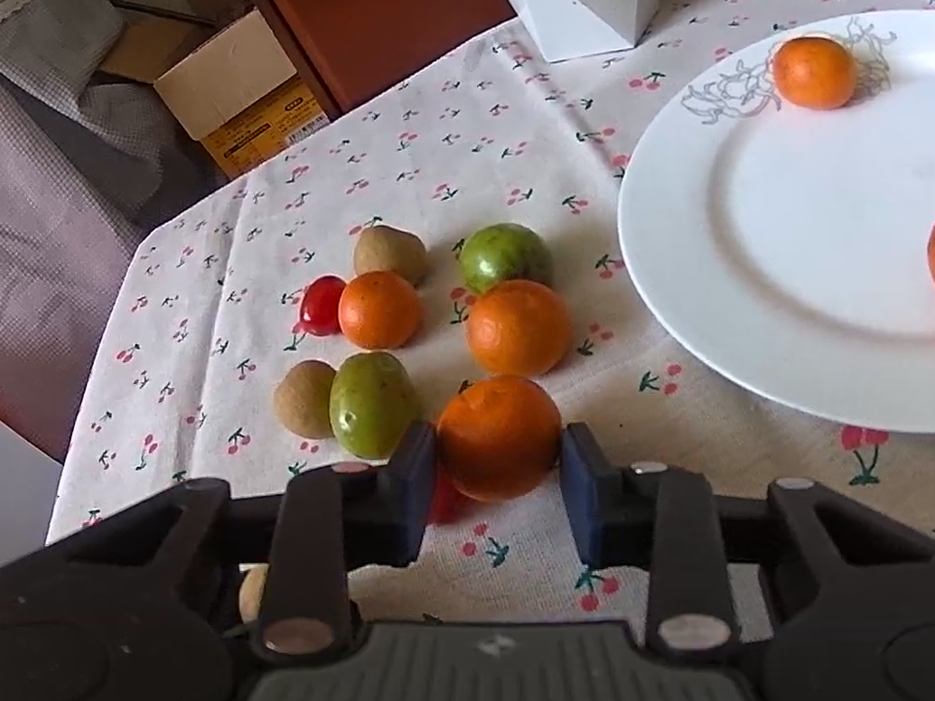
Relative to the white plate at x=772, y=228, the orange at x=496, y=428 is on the left in the image.
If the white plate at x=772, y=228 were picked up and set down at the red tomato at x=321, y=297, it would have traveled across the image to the left.
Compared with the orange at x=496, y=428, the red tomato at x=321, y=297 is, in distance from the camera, farther.
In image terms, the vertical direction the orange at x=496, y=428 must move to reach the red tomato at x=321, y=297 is up.
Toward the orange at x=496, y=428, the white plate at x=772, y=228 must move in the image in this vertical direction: down.
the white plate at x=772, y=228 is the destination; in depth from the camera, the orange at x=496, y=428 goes farther
